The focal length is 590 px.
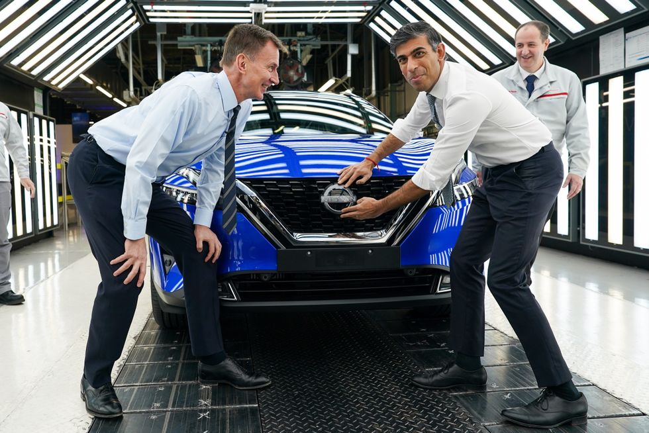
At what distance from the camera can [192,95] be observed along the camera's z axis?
7.03 feet

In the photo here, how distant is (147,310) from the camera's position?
3957 millimetres

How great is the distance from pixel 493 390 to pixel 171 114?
5.59ft

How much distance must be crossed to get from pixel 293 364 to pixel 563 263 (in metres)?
3.94

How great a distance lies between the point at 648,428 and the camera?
81.6 inches

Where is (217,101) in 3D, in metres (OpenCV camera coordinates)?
(-0.41, -0.44, 2.23)

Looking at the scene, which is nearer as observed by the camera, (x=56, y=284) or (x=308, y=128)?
(x=308, y=128)

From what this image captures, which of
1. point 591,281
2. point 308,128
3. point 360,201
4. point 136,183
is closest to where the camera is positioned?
point 136,183

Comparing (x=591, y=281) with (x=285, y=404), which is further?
(x=591, y=281)

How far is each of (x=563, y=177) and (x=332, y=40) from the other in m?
15.6

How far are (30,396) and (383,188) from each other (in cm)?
174

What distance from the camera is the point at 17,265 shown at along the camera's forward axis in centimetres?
598

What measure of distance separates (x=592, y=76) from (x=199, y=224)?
16.3 feet

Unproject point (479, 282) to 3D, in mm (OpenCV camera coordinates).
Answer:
(660, 281, 2498)

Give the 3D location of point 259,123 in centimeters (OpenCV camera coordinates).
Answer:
(-40, -58, 365)

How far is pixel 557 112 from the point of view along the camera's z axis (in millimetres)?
3189

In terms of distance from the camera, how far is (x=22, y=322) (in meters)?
3.65

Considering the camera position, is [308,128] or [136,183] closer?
[136,183]

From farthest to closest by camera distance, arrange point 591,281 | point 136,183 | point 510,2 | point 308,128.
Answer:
point 510,2, point 591,281, point 308,128, point 136,183

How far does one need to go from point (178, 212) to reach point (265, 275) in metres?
0.47

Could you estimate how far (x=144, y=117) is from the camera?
2.20 metres

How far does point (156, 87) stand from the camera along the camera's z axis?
12.8 meters

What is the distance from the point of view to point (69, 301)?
423 centimetres
